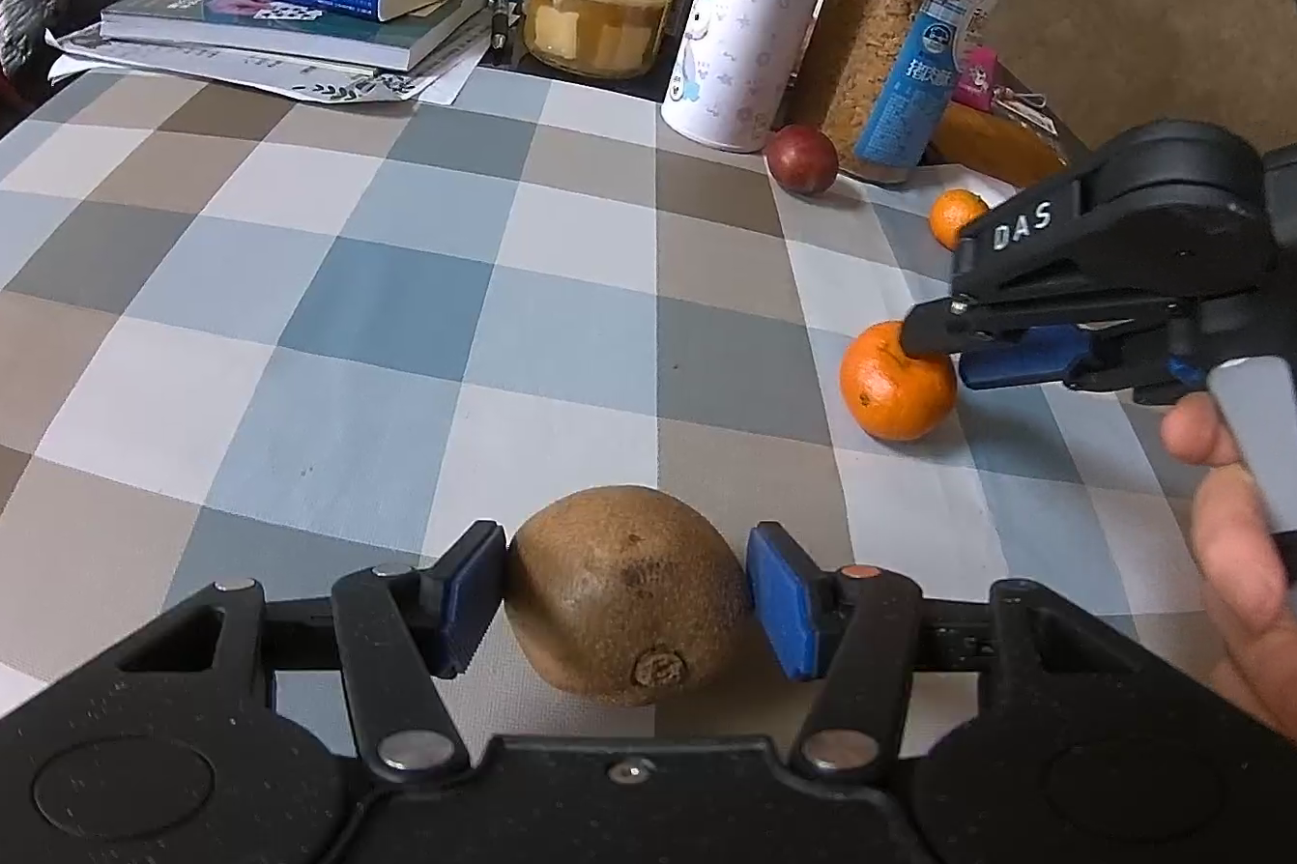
Prompt: If the picture were reflected across its vertical centre line, is the brown kiwi then to the right or left of the mandarin at (893, 397)?
Response: right

Prompt: Coming at the brown kiwi from the side opposite the mandarin at (893, 397): is that the left or right in the camera image?
Response: left

Prompt: If the photo were flipped upside down, which of the brown kiwi or the mandarin at (893, 397) would end up nearer the bottom edge?
Response: the mandarin

Prompt: Compared with the brown kiwi, does the mandarin at (893, 397) need the focus ring turned more toward infinity?
Response: yes

Prompt: If the picture were flipped upside down, would the brown kiwi be below the mandarin at (893, 397)?
Response: no

